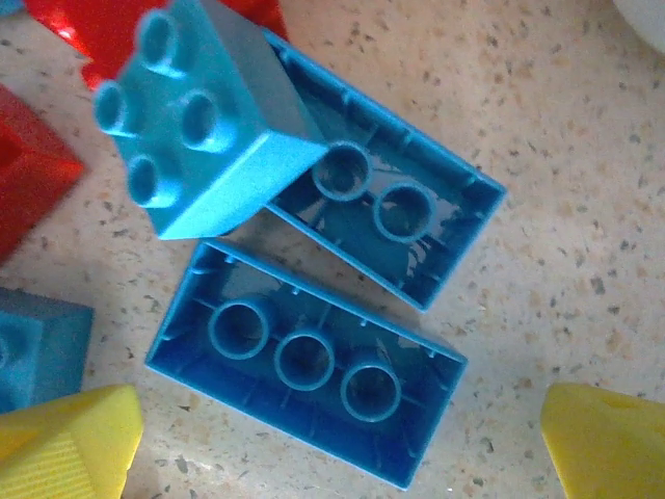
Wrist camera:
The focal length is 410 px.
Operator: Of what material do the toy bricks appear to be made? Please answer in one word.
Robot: Plastic
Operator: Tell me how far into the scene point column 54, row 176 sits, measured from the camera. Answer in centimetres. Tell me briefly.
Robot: The camera is separated from point column 54, row 176 by 10.2 centimeters.
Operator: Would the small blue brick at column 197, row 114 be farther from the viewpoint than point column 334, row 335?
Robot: No.
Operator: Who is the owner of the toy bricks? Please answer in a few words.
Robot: The photo cannot tell.
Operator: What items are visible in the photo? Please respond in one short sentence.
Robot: Blue toy bricks, red objects and two yellow gripper fingers are visible on a speckled surface, with part of a white object at the edge.
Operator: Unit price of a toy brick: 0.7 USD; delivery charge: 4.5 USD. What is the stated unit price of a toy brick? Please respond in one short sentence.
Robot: The stated unit price of a toy brick is 0.7 USD.
